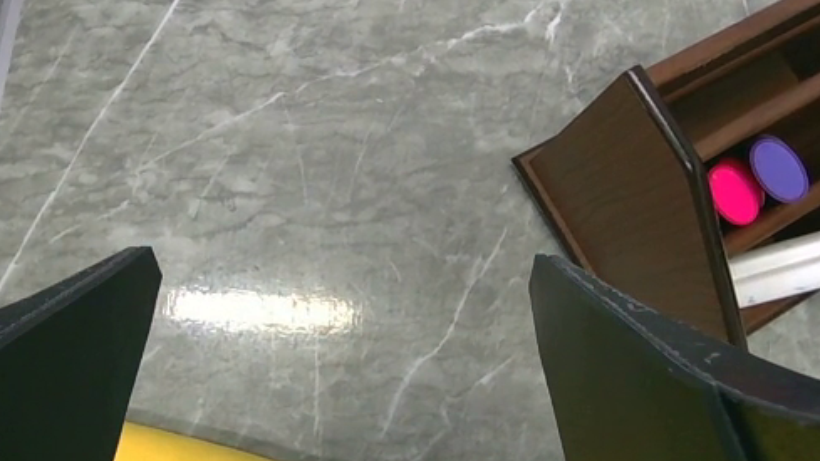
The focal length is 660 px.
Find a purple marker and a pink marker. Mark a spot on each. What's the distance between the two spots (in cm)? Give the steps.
Purple marker: at (778, 168), depth ≈ 24.5 cm
Pink marker: at (736, 193), depth ≈ 26.6 cm
Difference across the image ≈ 1.1 cm
Depth difference = 26.6 - 24.5 = 2.1 cm
Straight-line distance = √(difference across the image² + depth difference²) = √(1.1² + 2.1²) = 2.4 cm
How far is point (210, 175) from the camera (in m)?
0.369
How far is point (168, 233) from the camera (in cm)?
35.9
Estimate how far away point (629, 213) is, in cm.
29.2
